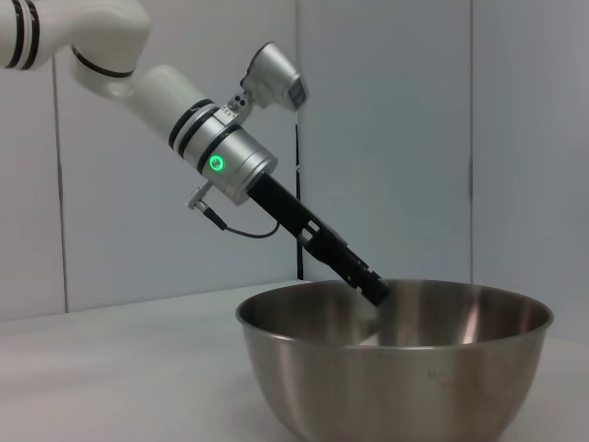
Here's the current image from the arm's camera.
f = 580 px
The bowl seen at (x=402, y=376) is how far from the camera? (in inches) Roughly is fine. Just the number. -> 13
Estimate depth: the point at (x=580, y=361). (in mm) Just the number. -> 574
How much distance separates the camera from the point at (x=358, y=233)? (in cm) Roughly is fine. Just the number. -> 92
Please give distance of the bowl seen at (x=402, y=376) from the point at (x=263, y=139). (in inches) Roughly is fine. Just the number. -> 28
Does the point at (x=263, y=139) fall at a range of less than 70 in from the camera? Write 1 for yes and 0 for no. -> 1
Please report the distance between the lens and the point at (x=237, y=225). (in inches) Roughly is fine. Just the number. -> 39
